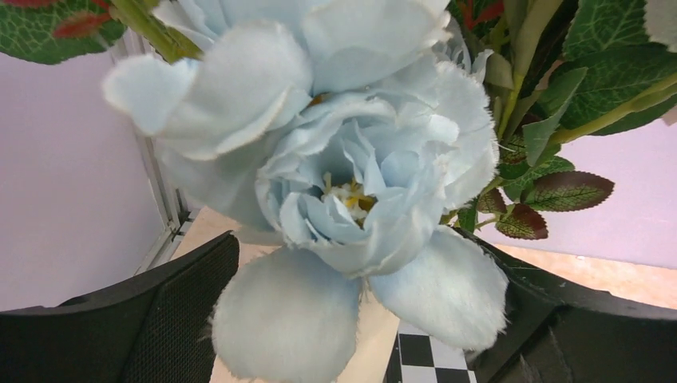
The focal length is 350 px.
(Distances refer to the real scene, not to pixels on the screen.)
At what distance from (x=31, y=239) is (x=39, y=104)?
0.124 metres

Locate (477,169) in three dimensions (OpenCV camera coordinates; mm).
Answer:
(31, -5, 79)

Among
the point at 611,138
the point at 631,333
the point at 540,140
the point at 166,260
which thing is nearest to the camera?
the point at 631,333

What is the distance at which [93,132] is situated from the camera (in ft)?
1.243

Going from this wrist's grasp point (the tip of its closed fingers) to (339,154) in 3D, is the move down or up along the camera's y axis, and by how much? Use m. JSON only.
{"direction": "up", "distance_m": 0.026}

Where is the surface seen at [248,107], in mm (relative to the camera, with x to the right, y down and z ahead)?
(-15, -14, 56)

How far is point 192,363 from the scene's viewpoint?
0.101m

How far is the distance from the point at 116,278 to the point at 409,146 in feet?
1.633

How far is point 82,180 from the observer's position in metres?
0.369

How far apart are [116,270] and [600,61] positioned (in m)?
0.522

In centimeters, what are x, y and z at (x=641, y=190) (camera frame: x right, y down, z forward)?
(40.6, -0.2, 46.6)

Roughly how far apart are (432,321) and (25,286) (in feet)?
1.309

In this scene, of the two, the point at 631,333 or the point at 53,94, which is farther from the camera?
the point at 53,94

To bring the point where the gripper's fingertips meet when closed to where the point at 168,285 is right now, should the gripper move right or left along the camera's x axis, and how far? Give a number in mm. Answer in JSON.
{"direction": "left", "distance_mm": 45}

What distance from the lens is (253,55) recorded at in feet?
0.174

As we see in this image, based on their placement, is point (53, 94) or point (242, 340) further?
point (53, 94)

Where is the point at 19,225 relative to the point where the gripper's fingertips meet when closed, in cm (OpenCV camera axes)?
(-28.7, 1.1, 15.2)

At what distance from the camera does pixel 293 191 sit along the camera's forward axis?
0.064m

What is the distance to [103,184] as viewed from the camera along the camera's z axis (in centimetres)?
40.1

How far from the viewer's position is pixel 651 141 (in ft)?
1.385

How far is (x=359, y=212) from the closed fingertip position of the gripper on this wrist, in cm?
8.7

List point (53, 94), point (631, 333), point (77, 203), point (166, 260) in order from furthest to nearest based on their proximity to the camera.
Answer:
point (166, 260)
point (77, 203)
point (53, 94)
point (631, 333)

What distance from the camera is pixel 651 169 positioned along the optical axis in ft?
1.464

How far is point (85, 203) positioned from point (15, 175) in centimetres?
8.7

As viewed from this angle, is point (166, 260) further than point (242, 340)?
Yes

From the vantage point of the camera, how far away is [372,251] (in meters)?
0.063

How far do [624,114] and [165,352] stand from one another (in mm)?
146
